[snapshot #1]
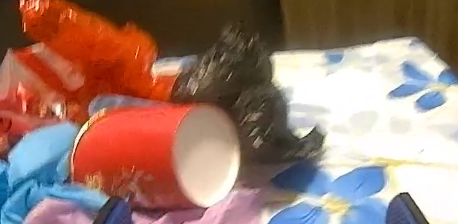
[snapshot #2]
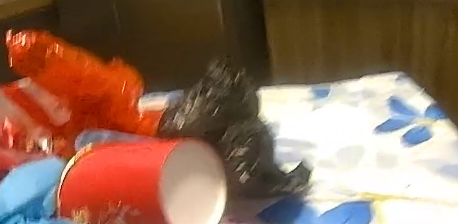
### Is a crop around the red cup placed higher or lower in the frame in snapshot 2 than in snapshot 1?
Lower

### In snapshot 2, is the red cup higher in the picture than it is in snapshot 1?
No

